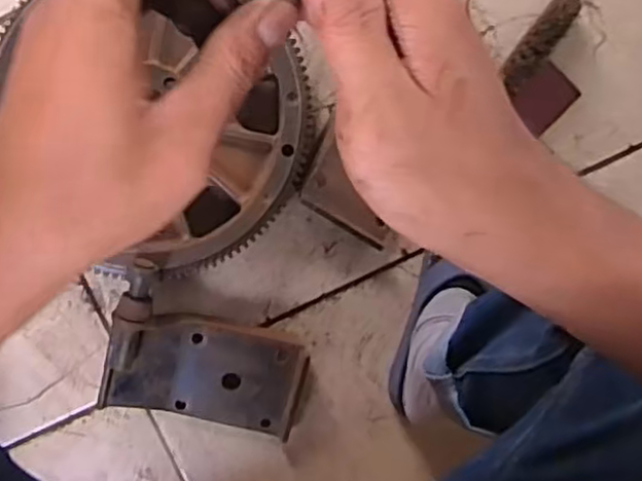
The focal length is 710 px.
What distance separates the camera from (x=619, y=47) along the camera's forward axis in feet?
2.577

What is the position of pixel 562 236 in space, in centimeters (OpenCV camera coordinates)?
(7.2, -0.1, 23.2)

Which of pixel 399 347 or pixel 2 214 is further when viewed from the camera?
pixel 399 347

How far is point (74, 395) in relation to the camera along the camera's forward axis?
710 millimetres

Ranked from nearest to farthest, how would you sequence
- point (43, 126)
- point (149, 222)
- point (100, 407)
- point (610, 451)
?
point (43, 126)
point (149, 222)
point (610, 451)
point (100, 407)

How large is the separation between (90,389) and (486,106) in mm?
606

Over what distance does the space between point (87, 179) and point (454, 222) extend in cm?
11.0

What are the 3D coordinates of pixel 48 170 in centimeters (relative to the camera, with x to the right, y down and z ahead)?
(-8.1, -2.1, 19.9)

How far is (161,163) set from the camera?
209 millimetres

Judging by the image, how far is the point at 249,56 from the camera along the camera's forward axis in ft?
0.706

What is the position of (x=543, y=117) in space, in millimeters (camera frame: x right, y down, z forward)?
(222, -126, 776)

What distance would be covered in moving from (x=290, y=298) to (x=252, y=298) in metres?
0.040

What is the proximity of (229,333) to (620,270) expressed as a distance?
517 millimetres

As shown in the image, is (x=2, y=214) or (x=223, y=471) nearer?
(x=2, y=214)

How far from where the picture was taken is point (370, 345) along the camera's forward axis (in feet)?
2.496

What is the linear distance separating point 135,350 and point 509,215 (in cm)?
53.1

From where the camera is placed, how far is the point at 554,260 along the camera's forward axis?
234mm

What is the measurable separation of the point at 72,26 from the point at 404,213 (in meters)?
0.111

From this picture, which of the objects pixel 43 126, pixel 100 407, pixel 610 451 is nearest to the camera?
pixel 43 126

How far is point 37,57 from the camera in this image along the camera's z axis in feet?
0.657

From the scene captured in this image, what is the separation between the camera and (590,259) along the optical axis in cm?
23.4

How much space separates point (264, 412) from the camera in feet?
2.409

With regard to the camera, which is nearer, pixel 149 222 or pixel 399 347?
pixel 149 222
